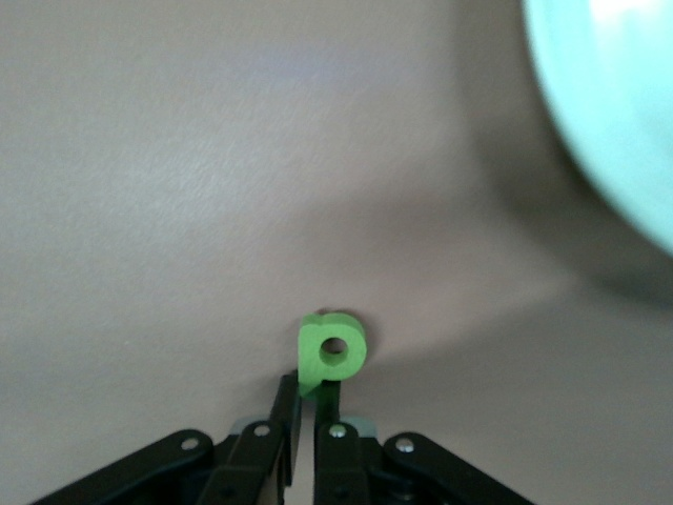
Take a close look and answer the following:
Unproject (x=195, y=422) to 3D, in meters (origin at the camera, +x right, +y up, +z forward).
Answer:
(-0.060, -0.070, 0.168)

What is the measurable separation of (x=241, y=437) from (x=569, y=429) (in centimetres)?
12.4

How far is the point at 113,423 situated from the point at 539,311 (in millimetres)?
179

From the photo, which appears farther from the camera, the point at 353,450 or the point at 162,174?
the point at 162,174

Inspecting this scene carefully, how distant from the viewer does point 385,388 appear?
15.9 centimetres

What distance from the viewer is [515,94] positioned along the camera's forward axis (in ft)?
0.45

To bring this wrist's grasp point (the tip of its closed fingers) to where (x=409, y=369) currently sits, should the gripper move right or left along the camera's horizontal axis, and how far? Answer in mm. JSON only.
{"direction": "right", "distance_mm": 38}

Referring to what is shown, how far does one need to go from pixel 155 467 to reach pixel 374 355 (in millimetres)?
84

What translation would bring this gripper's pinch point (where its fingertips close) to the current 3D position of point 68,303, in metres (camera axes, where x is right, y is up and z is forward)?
(-0.100, 0.040, 0.001)

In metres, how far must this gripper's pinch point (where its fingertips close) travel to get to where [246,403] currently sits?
0.03

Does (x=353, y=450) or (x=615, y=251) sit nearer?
(x=353, y=450)

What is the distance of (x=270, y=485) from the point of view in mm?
97

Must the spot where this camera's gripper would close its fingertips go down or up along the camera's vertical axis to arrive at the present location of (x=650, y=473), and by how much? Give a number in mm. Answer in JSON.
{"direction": "down", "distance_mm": 25}

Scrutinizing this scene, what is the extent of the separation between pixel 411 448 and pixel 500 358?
0.207ft

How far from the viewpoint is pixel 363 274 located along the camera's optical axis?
0.15 metres

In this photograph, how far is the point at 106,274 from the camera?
0.16 metres

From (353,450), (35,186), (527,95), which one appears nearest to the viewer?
(353,450)

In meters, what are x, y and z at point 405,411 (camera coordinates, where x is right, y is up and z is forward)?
(0.026, -0.062, 0.160)

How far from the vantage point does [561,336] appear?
14.9 cm

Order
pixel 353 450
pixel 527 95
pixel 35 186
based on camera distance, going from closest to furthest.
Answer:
pixel 353 450
pixel 527 95
pixel 35 186

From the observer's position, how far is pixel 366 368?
0.16 meters

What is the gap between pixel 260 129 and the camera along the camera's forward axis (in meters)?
0.15

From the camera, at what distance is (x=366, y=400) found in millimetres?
160

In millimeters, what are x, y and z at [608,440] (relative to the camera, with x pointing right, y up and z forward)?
(103, -71, 155)

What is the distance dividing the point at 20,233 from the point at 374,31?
0.516ft

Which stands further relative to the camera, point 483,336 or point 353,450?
point 483,336

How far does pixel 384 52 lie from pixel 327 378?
118mm
